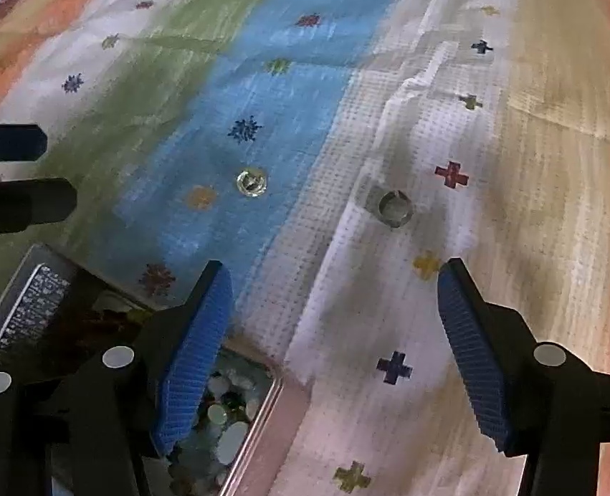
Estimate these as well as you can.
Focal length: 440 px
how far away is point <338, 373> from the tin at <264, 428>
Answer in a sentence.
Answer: The direct distance between the tin at <264, 428> and point <338, 373> works out to 6.9 cm.
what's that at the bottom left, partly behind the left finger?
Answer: metal-edged box with stones or beads in it
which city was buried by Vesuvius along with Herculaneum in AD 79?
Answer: Pompeii
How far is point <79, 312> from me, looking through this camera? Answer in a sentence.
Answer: Relative to the camera, point <79, 312> sits at a depth of 23.0 cm.
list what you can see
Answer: gripper fingers, striped patterned cloth, two small ring-like items, box of small stones
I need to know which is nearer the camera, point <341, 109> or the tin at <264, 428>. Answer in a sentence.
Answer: Comparing point <341, 109> with the tin at <264, 428>, the nearer to the camera is the tin at <264, 428>.
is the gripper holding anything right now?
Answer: no, nothing between the fingers
